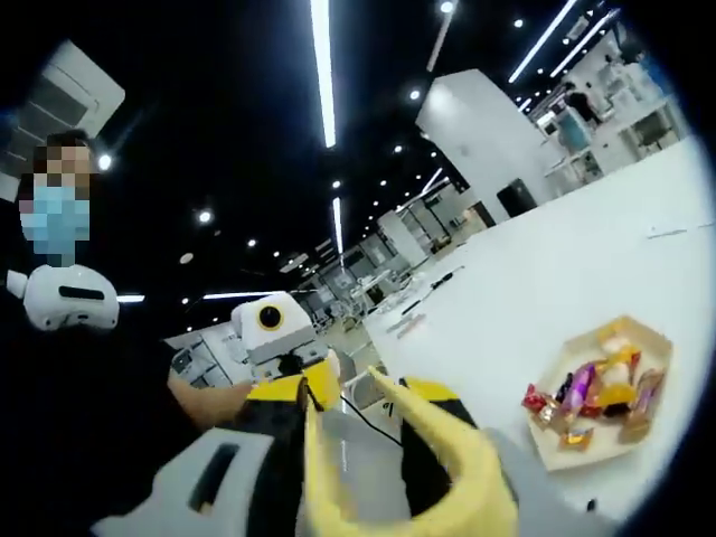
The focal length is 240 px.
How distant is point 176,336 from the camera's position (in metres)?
3.934

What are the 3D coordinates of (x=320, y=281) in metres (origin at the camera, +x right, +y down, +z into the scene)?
(-0.720, 0.125, 5.187)

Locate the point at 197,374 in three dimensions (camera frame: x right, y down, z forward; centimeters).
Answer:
(-316.0, 200.3, 371.6)

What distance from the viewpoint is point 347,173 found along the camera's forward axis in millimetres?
3634

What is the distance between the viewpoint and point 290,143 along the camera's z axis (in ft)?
7.776

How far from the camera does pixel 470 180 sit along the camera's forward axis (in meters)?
2.987

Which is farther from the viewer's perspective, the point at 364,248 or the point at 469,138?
the point at 364,248

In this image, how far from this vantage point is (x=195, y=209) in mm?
2296

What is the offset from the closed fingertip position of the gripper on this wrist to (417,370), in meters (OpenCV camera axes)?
(0.152, 0.185, 0.417)

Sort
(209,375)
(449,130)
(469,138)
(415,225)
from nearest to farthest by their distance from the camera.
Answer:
(469,138)
(449,130)
(209,375)
(415,225)

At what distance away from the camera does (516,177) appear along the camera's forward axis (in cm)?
218.5

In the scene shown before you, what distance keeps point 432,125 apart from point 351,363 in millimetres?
3346

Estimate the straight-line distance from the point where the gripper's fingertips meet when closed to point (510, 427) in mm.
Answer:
258

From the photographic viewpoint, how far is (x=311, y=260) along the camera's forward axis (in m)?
5.151

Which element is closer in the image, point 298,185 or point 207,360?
point 298,185

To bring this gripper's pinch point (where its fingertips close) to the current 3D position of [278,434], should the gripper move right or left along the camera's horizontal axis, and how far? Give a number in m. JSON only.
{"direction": "left", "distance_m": 0.035}

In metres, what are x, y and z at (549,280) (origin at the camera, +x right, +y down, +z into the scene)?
(0.478, 0.011, 0.424)

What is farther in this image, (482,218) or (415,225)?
(415,225)

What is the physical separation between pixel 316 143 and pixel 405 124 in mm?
1564

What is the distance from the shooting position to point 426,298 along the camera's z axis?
44.03 inches

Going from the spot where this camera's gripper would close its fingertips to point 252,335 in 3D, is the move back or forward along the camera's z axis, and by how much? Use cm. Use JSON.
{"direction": "forward", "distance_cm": 9.2}

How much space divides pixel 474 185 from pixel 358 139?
1.826 meters

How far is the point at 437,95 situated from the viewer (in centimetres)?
230.8

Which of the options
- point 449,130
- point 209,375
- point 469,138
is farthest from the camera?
point 209,375

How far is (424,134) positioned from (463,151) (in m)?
0.971

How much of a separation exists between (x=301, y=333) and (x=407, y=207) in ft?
17.385

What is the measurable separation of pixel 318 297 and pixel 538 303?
490.8 cm
